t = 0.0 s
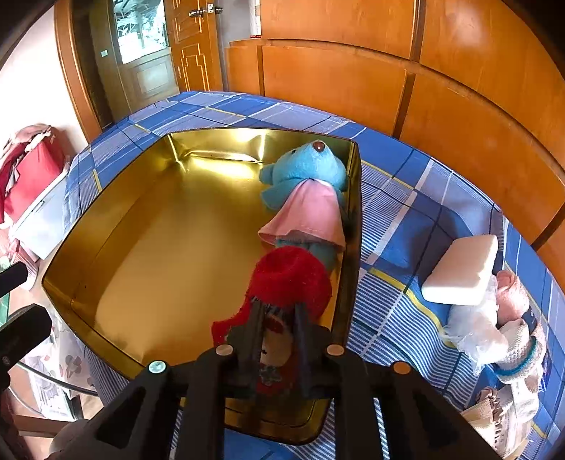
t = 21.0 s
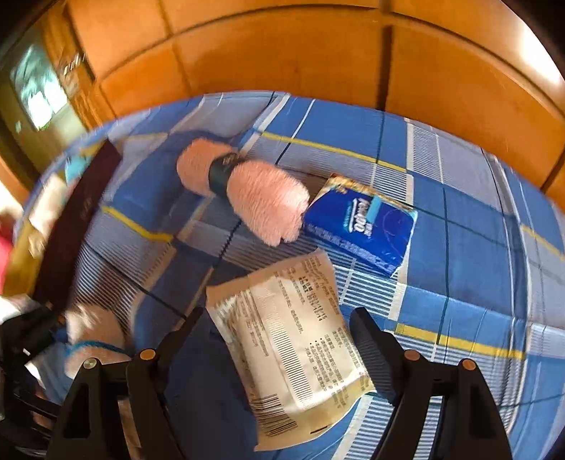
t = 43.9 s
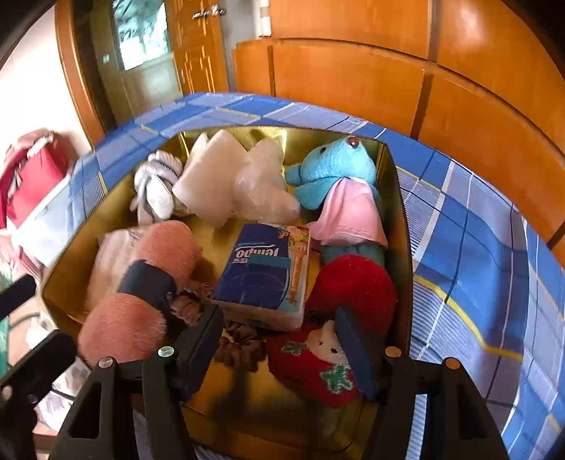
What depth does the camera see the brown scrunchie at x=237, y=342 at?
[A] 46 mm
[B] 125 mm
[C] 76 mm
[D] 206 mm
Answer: [B] 125 mm
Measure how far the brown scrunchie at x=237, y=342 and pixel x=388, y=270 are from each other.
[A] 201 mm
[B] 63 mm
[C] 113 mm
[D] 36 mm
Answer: [C] 113 mm
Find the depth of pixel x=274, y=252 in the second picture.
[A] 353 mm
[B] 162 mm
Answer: [B] 162 mm
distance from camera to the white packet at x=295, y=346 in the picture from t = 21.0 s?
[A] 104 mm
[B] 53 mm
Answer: [A] 104 mm
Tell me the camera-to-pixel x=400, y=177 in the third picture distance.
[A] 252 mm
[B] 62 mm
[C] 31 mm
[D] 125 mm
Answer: [A] 252 mm
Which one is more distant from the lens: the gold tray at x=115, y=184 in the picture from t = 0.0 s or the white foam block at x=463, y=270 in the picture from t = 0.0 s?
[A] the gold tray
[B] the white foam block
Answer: [A] the gold tray
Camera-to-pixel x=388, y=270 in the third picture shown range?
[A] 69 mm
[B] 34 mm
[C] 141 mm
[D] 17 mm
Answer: [C] 141 mm
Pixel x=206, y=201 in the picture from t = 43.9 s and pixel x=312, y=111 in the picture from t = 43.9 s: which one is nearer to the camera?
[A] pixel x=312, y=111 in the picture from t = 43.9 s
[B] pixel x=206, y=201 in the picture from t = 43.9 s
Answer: [B] pixel x=206, y=201 in the picture from t = 43.9 s
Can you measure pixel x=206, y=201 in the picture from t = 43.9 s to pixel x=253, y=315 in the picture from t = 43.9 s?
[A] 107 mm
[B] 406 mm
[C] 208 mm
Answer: [A] 107 mm
